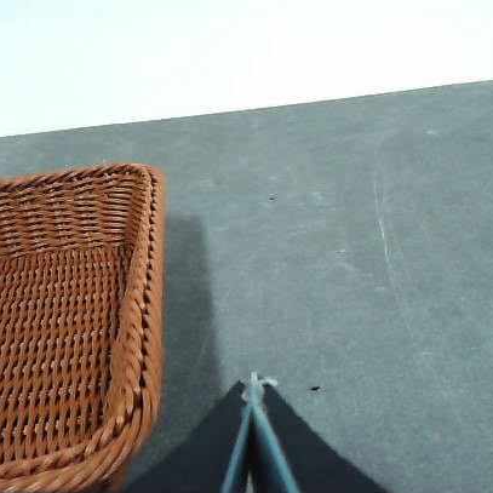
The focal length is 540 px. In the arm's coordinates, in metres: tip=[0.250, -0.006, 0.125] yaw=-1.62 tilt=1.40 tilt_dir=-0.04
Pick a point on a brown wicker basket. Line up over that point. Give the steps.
Brown wicker basket: pixel (12, 290)
Where the gripper would land: below the picture
Gap right in the picture ≈ -0.174 m
Gap up in the picture ≈ 0.221 m
Picture right, in the arm's axes = (cos(yaw), sin(yaw)) = (cos(-1.62), sin(-1.62)) = (-0.049, -0.999)
Picture up, in the arm's axes = (-sin(yaw), cos(yaw)) = (0.999, -0.049)
Move = gap right * picture right + gap up * picture up = -0.174 * (-0.049, -0.999) + 0.221 * (0.999, -0.049) = (0.229, 0.163) m
Goal = tip + move = (0.250, -0.006) + (0.229, 0.163) = (0.479, 0.157) m
Length of the move = sqrt(0.229^2 + 0.163^2) = 0.281 m
Lined up before moving (within 0.02 m)? 0.281 >= 0.02, so no
